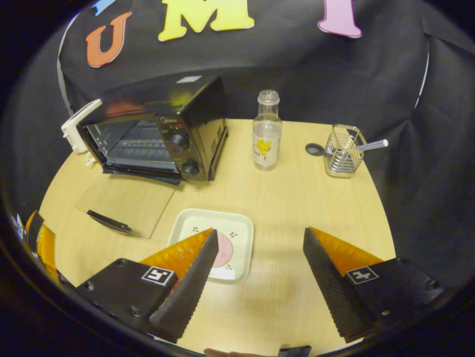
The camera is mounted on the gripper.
Measure the width of the bottle from the image.
[A] 2.3 inches
[B] 1.3 inches
Answer: A
Work out how far the tabletop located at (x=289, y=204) is from the camera's viewpoint.
[A] 9.3 inches
[B] 19.6 inches
[C] 13.5 inches
Answer: C
What's the camera depth reading for the food?
[A] 20.3 inches
[B] 39.7 inches
[C] 10.4 inches
[D] 5.3 inches
Answer: C
What's the distance from my viewpoint to the white tray?
[A] 26.3 inches
[B] 12.0 inches
Answer: B
